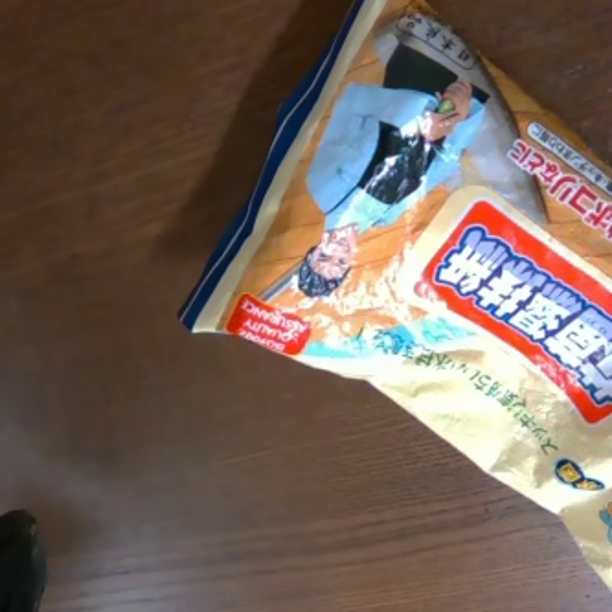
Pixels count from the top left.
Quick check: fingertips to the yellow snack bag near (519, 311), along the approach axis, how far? 4 in
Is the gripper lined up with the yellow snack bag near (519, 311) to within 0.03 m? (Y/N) N
